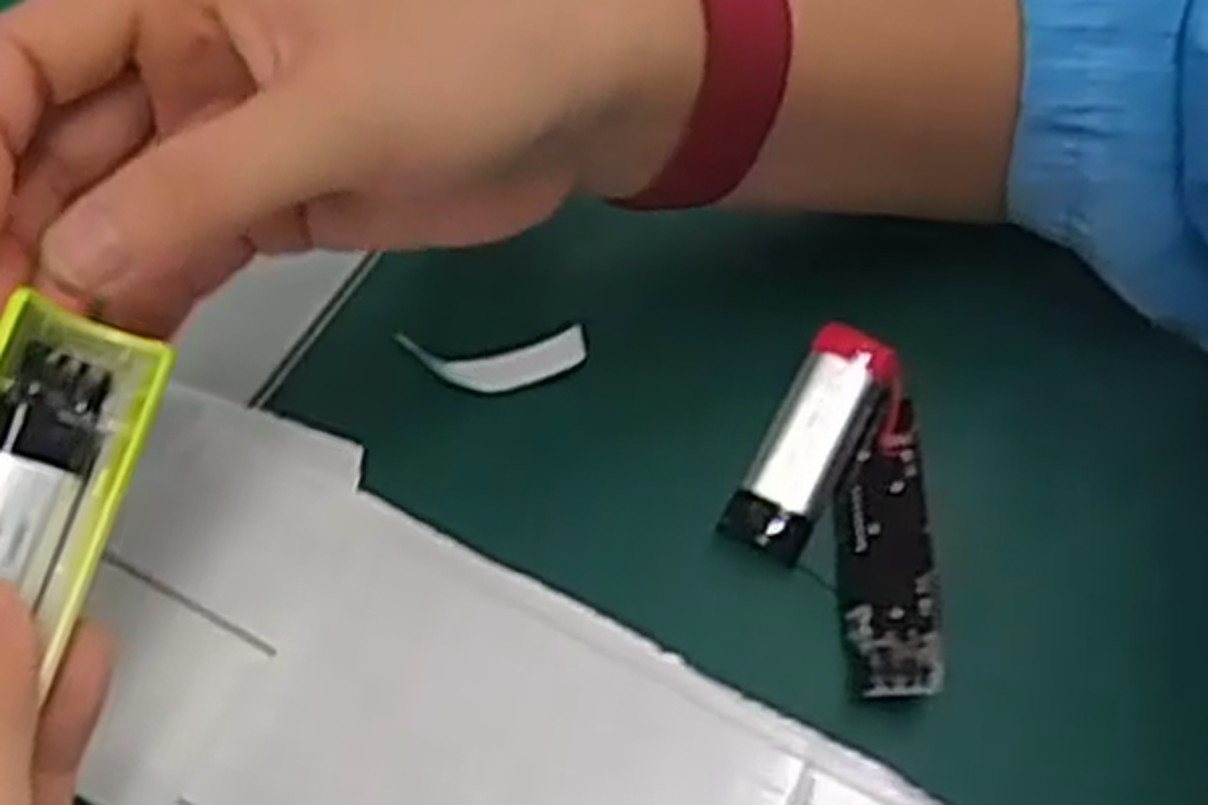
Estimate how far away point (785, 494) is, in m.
0.292
